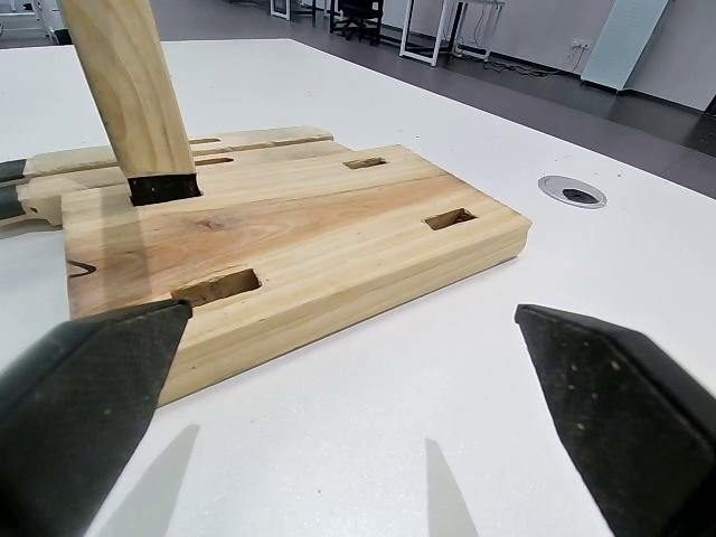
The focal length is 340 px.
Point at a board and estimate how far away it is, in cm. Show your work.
Pixel: (292, 251)
Endpoints: (71, 307), (523, 216)
Apparent size = √((523 − 71)² + (307 − 216)²) = 461 px
Real size ≈ 22.9 cm
Depth = focal length × real size / apparent size = 340 × 22.9 / 461 = 16.9 cm
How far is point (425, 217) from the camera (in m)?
0.199
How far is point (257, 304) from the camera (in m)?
0.136
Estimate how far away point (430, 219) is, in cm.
20.0
